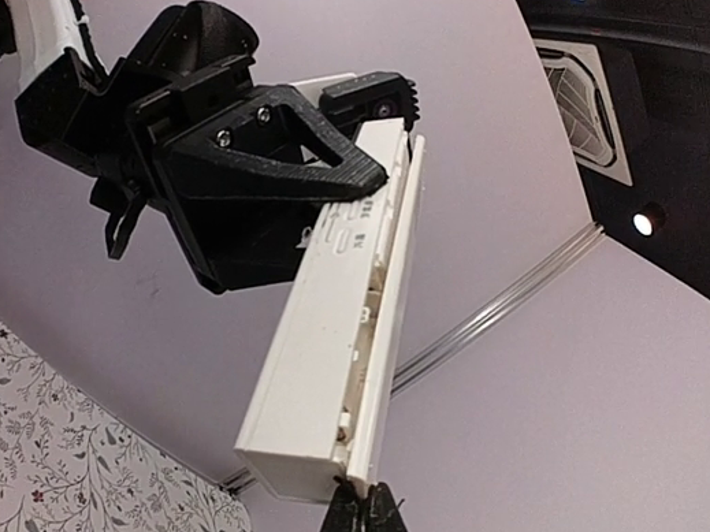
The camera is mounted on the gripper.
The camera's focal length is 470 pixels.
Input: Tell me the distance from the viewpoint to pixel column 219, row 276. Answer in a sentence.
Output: The distance between the camera and pixel column 219, row 276 comes out to 19.3 centimetres.
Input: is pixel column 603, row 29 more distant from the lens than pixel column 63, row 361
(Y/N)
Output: Y.
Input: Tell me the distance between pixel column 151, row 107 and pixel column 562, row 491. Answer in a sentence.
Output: Measured in 3D, the distance from pixel column 151, row 107 to pixel column 562, row 491 is 70.0 centimetres.
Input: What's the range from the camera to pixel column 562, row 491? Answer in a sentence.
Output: The distance between the camera and pixel column 562, row 491 comes out to 59.0 centimetres.
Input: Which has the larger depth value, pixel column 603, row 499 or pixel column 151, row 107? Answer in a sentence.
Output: Of pixel column 603, row 499 and pixel column 151, row 107, the more remote from the camera is pixel column 603, row 499.
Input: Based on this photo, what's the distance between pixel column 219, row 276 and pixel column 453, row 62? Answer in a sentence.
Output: Pixel column 219, row 276 and pixel column 453, row 62 are 59.5 centimetres apart.
